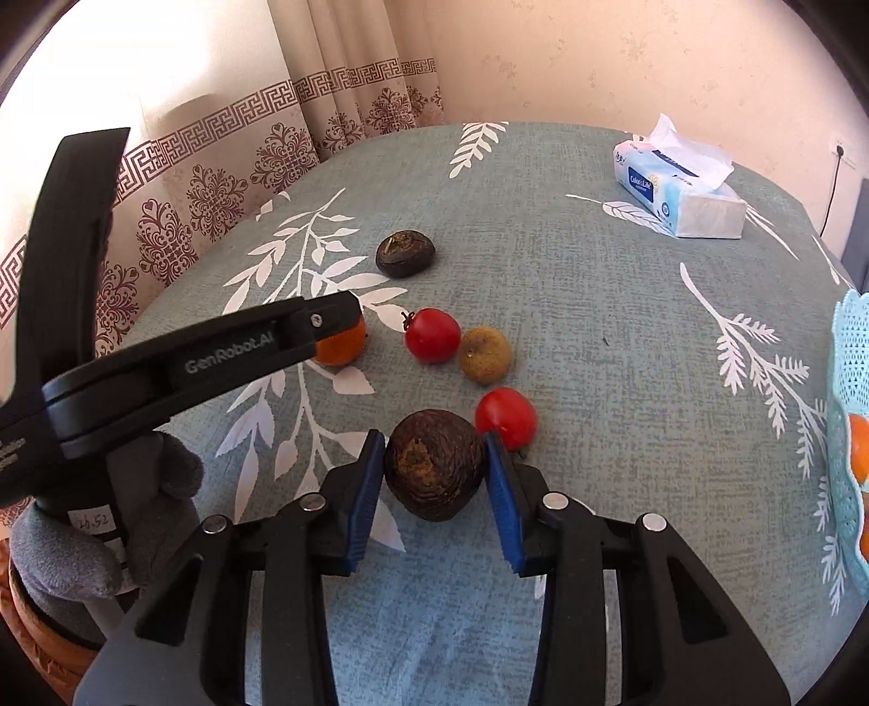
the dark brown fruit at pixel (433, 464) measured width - 0.035 m
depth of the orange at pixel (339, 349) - 0.175 m
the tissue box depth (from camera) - 0.199 m
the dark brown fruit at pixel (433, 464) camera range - 0.105 m
